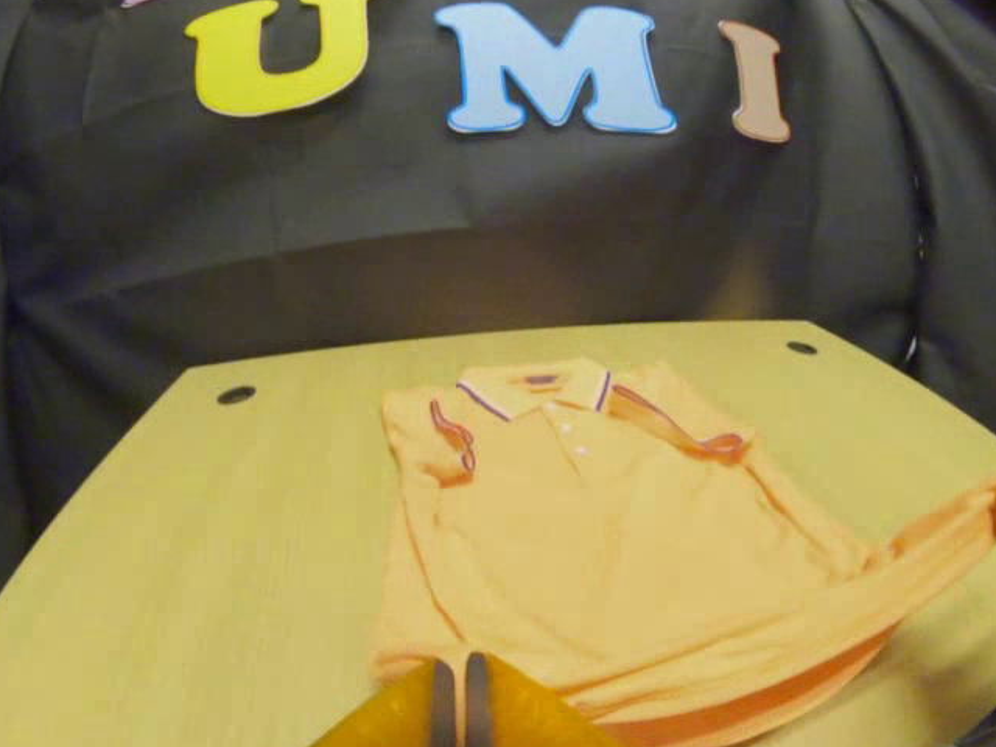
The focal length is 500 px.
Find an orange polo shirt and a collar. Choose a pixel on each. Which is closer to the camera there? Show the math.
Orange polo shirt: pixel (612, 553), depth ≈ 35.1 cm
Collar: pixel (508, 389), depth ≈ 59.8 cm
Compare the depths: 35.1 < 59.8
Closer to the camera: orange polo shirt
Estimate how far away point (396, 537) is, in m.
0.389
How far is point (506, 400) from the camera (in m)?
0.575
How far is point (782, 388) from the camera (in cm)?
57.2
